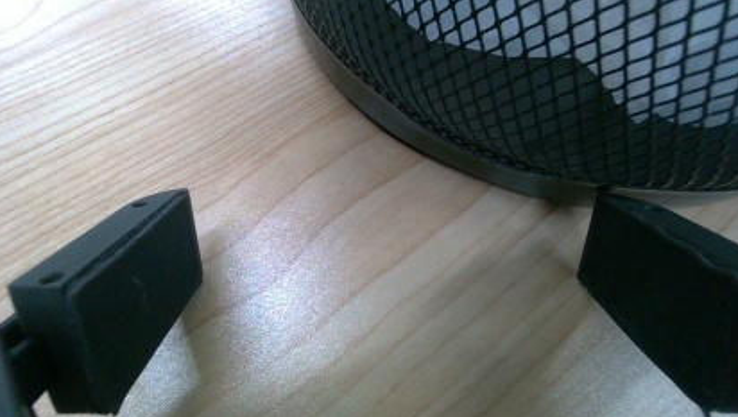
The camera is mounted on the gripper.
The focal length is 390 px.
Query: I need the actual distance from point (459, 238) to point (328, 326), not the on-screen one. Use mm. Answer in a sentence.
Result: The distance of point (459, 238) from point (328, 326) is about 49 mm.
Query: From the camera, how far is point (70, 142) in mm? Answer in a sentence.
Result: The scene depth at point (70, 142) is 128 mm.
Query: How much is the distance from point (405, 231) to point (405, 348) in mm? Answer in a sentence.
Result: The distance from point (405, 231) to point (405, 348) is 35 mm.
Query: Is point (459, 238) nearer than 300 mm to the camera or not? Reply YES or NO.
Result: YES.
